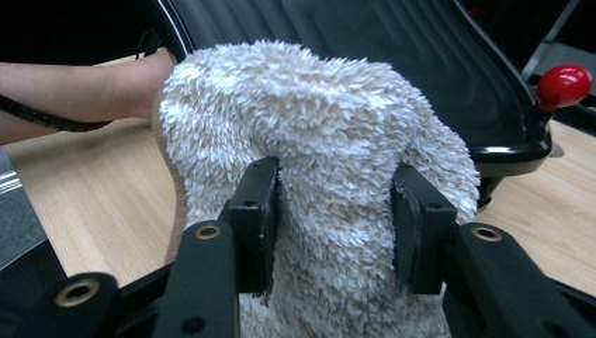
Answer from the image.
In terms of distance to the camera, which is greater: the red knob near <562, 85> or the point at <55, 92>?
the point at <55, 92>
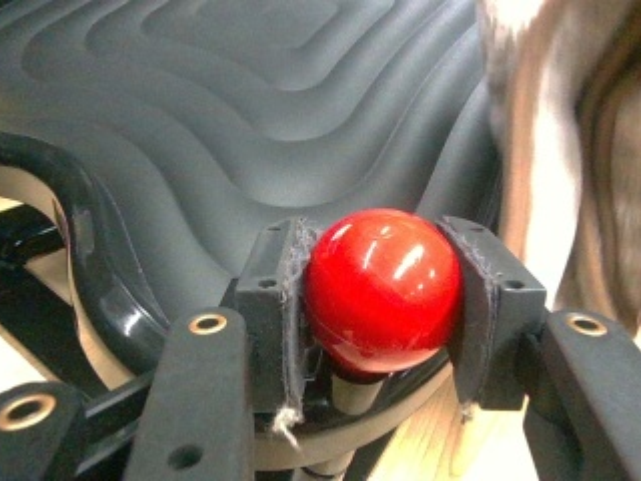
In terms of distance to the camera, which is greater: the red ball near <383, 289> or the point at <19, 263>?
the point at <19, 263>
